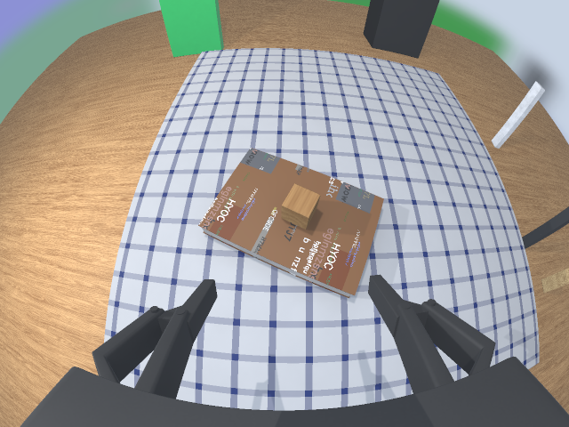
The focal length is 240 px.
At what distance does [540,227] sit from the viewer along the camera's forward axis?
34.15 inches

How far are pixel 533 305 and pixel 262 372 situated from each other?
0.548 metres

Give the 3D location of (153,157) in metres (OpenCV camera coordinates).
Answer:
(-0.256, -0.110, 0.423)

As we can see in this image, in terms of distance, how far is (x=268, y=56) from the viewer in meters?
0.603

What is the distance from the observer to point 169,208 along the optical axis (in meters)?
0.373

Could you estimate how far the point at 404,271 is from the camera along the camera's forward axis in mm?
334

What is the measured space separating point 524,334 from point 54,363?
1.834 metres

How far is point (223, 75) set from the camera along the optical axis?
0.553 meters

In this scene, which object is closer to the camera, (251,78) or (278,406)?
(278,406)

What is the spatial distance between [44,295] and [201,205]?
142.2cm

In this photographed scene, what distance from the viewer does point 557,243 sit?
1.089m

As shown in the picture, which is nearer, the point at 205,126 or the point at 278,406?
the point at 278,406

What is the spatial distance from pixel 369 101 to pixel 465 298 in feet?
1.521

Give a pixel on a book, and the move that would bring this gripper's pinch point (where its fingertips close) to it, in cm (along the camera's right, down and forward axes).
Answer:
(285, 242), offset (-0.3, -0.7, 18.1)

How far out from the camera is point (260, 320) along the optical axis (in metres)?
0.301

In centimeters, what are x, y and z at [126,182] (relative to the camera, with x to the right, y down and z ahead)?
(-91.6, -17.8, 121.2)

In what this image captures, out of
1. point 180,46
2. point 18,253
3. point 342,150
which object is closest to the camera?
point 342,150

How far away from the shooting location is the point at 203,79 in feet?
1.787

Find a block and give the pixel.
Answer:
(300, 205)
